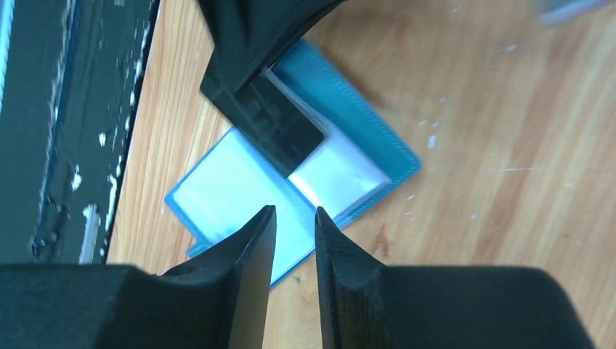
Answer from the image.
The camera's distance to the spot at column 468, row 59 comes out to 19.0 cm.
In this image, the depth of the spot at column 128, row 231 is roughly 24.9 cm.
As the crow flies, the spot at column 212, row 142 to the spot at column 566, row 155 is 22.8 cm.
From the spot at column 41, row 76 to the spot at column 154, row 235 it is 15.6 cm.
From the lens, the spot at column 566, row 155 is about 18.5 cm away.
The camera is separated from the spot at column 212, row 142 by 22.8 cm.
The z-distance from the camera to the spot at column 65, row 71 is 24.4 cm.
